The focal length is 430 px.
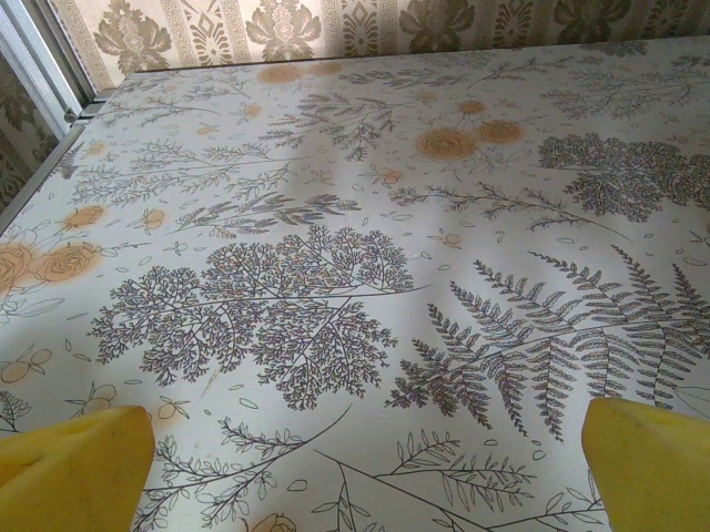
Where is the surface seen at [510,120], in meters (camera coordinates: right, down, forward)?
(0.110, -0.106, 0.312)

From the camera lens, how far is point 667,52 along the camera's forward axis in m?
0.37

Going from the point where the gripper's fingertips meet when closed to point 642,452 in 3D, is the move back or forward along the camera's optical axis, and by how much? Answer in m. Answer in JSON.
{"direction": "back", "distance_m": 0.018}

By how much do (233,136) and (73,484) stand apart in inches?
11.14

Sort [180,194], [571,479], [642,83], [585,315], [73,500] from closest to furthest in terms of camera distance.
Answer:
[73,500] < [571,479] < [585,315] < [180,194] < [642,83]

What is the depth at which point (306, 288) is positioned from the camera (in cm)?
21.5

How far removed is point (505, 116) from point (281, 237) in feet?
0.63

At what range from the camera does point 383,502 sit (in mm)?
148

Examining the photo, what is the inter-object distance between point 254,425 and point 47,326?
12.2 cm

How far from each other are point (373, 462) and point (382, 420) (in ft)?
0.05

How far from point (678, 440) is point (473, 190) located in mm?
204

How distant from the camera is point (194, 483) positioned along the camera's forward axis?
155 millimetres

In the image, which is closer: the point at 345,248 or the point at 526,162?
the point at 345,248

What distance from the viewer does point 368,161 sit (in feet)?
0.94

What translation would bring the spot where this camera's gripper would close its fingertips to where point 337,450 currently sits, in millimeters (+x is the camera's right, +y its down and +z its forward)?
(-10, 34, 67)

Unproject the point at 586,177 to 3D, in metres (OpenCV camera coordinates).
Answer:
(0.139, -0.054, 0.263)

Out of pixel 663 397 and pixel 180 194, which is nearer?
pixel 663 397

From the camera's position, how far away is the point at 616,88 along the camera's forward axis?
1.103 feet

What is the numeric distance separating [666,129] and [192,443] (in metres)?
0.34

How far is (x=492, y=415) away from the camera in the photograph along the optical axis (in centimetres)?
16.6

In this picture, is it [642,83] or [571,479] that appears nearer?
[571,479]

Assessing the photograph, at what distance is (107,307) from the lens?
21.4 centimetres

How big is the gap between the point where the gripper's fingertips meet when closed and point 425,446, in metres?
0.08

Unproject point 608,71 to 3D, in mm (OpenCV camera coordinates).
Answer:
(208, -163, 356)

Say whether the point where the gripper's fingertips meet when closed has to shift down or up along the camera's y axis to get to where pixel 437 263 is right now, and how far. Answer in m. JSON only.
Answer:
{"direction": "up", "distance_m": 0.036}

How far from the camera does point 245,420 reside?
170 mm

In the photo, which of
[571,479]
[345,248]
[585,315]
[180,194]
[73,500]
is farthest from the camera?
[180,194]
